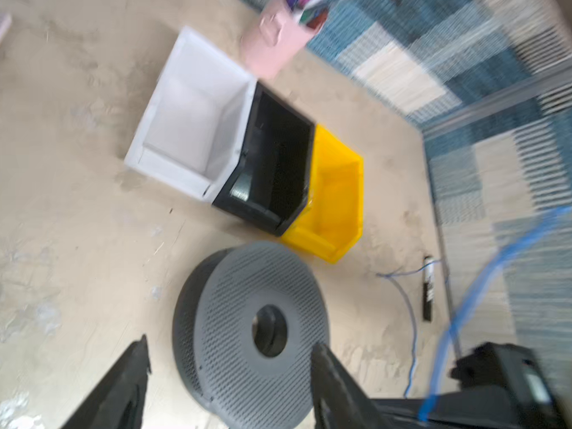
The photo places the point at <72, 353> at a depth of two hundred fifty-nine millimetres.
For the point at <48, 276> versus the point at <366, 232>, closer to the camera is the point at <48, 276>.
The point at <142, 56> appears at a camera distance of three hundred sixty-nine millimetres.
